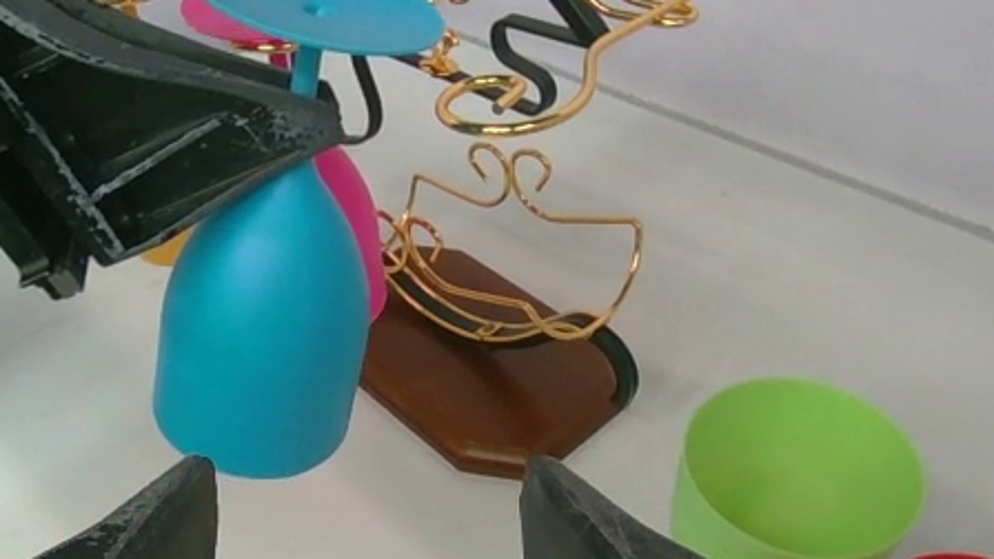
Operator: Is the gripper's right side, from the camera's view, the side facing the green cup at 802,484?
A: no B: yes
Robot: B
Operator: A stop to keep the green cup at 802,484 from being shoved away by the gripper should go on which side of the green cup at 802,484, left or right, in the camera's view?
A: right B: left
Robot: A
